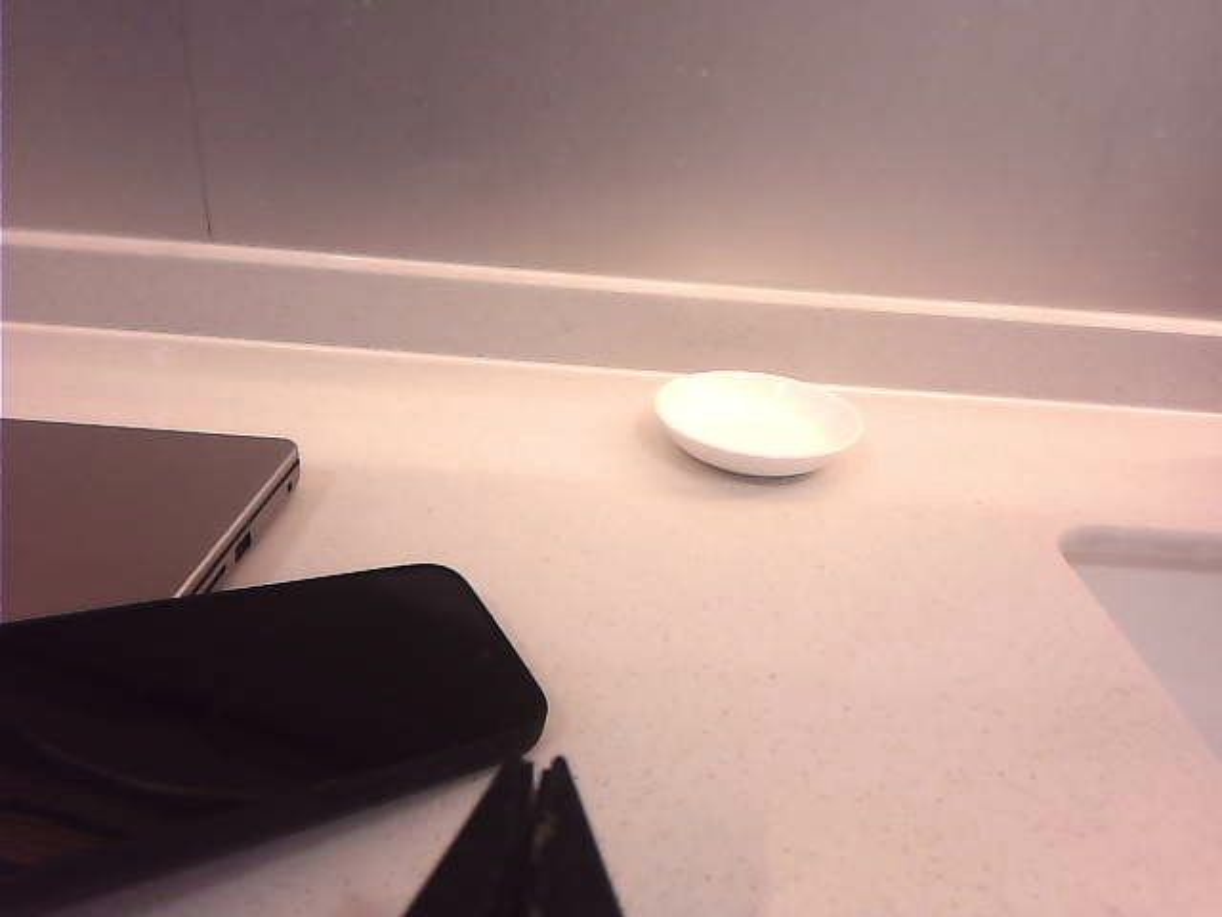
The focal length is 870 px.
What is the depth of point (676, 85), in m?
0.461
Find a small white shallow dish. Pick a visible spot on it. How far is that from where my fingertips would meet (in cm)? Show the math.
Where the fingertips would meet: at (540, 793), depth ≈ 9.6 cm
Small white shallow dish: at (757, 421), depth ≈ 45.0 cm
Forward = object depth - fingertip depth = 45.0 - 9.6 = 35.4 cm
Right of the fingertips ≈ 7.9 cm
Down from the fingertips ≈ -5.5 cm
Total distance = √(forward² + right² + down²) = √(35.4² + 7.9² + (-5.5)²) = 36.7 cm
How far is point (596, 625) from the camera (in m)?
0.299
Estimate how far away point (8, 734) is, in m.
0.208
